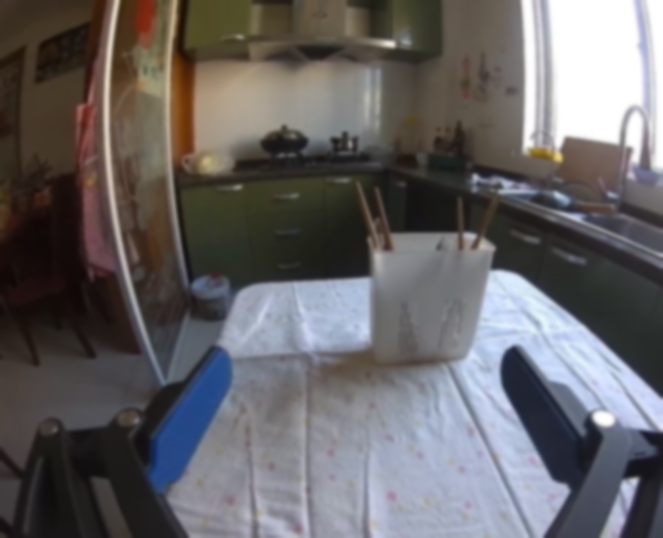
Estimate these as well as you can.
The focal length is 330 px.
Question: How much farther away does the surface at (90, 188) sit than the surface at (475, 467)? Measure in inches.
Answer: By about 31.8 in.

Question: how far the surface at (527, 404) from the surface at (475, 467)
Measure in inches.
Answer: ~9.3 in

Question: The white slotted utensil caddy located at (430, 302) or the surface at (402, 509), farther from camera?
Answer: I think the white slotted utensil caddy located at (430, 302).

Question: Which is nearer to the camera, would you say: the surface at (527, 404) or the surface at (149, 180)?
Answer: The surface at (527, 404) is closer.

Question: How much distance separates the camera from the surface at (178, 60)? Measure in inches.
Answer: 64.5 in or so.

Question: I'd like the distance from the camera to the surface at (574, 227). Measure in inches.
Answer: About 27.6 in from the camera.

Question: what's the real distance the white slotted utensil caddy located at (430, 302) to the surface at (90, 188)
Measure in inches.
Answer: Approximately 53.8 in.

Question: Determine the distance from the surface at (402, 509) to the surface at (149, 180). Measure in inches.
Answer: Just about 62.1 in.

